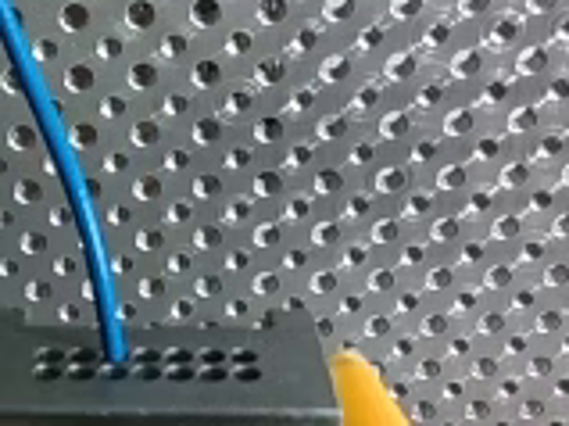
Give the depth of pixel (288, 44) relative to the camera. -> 34 centimetres
Say whether pixel (538, 177) is located less than 80 centimetres from the camera that shot this. -> yes
How far into the scene is pixel (560, 130), counting from the camera? -> 36 centimetres
Roughly how far is pixel (560, 130) from pixel (33, 255) in the actual scene? -> 18 centimetres
Tell me how far into the scene pixel (33, 255) sits, measured from the camera. -> 36 centimetres
Please report the distance between the lens and pixel (467, 220). -> 38 centimetres
Guess how far pixel (62, 291) is from the lens. -> 37 centimetres
